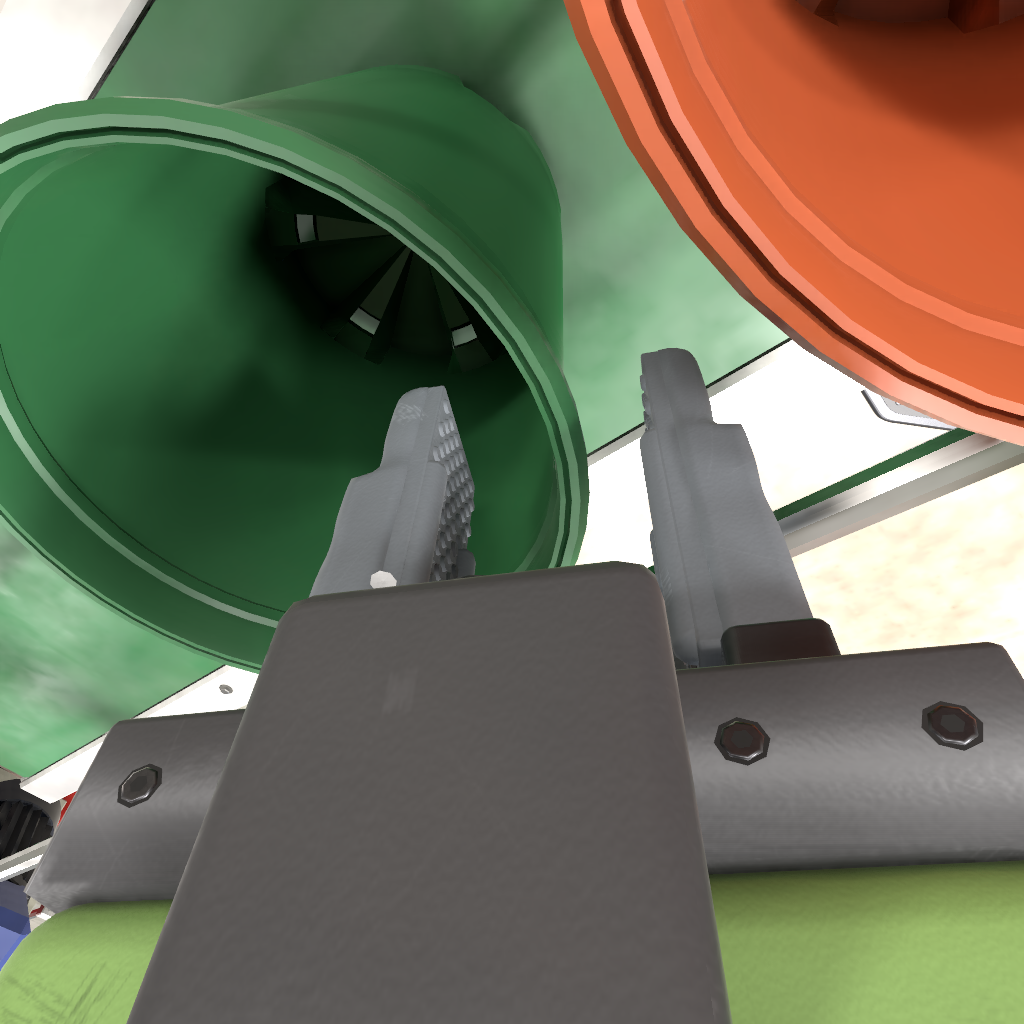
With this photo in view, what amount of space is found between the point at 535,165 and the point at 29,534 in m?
0.182

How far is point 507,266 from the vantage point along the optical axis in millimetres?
152

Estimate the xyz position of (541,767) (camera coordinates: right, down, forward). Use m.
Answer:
(0.002, 0.015, 0.044)

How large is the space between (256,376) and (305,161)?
0.527 feet

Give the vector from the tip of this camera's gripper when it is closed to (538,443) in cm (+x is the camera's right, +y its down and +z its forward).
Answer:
(-0.1, -0.1, 5.6)

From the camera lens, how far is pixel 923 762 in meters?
0.061

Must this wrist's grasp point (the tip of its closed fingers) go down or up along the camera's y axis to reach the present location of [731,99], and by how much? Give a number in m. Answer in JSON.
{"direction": "up", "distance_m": 0.026}

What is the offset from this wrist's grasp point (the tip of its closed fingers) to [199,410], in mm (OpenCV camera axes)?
(-111, -15, 82)

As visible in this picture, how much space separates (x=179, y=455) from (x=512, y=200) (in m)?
0.129

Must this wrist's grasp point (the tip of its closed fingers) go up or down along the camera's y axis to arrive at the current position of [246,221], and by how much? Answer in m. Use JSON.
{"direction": "up", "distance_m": 0.084}

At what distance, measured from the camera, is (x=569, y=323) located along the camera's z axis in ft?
0.978

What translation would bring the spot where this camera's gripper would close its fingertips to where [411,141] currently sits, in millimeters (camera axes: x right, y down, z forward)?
(-31, -62, 2)

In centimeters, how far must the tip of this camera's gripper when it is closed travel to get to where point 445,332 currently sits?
16.2

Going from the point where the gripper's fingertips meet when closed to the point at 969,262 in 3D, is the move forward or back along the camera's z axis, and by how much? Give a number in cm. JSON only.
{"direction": "back", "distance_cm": 5.9}

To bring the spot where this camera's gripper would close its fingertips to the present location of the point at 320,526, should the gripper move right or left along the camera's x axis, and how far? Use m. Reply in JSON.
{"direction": "left", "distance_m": 0.073}

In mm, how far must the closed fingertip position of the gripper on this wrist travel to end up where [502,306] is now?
37

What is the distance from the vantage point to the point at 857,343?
0.078 metres

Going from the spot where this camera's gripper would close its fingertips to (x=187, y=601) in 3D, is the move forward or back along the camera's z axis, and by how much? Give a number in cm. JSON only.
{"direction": "forward", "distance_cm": 5.6}

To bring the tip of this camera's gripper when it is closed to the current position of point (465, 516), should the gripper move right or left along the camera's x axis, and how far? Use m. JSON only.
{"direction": "left", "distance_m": 0.018}

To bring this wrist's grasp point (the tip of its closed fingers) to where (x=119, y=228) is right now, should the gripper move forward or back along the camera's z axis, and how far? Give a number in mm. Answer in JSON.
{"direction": "forward", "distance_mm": 35}
